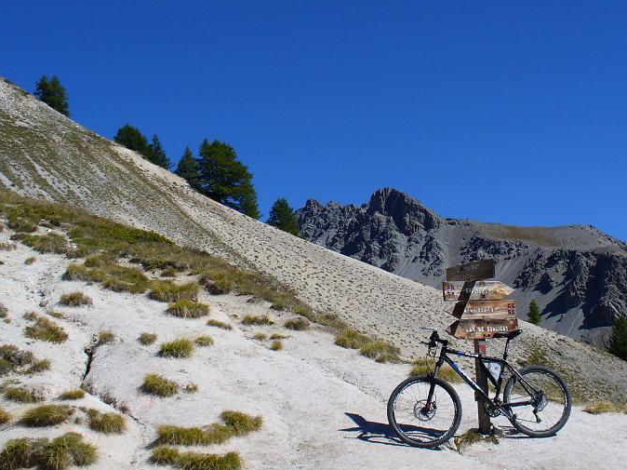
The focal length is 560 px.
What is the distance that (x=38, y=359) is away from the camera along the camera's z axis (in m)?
12.6

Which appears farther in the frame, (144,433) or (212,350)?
(212,350)

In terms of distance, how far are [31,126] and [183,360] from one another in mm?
60943

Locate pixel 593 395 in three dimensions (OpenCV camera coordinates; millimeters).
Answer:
(18090, 10364, 35262)

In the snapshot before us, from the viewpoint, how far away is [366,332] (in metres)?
35.0

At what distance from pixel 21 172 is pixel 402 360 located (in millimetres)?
46249

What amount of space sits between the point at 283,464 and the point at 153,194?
5337cm

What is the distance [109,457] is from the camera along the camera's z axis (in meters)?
9.29

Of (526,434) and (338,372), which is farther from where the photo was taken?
(338,372)

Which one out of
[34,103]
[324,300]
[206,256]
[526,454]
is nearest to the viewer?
[526,454]

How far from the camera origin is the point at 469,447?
963 centimetres

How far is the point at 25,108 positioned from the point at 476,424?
7289 cm

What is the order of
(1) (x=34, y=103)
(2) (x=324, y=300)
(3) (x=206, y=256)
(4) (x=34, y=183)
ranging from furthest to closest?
(1) (x=34, y=103), (4) (x=34, y=183), (2) (x=324, y=300), (3) (x=206, y=256)

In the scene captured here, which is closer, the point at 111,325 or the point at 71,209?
the point at 111,325

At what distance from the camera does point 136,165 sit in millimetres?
68983

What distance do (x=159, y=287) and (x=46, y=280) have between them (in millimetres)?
3286

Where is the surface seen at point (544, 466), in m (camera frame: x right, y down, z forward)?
(3.58, 3.57, 8.56)

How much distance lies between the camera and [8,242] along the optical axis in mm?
21022

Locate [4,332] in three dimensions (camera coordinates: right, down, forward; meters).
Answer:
(-6.93, 2.18, 13.72)

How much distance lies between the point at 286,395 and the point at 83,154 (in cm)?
5778

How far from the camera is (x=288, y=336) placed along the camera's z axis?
1686 cm

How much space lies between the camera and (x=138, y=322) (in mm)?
15485

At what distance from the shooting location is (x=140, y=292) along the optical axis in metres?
18.2
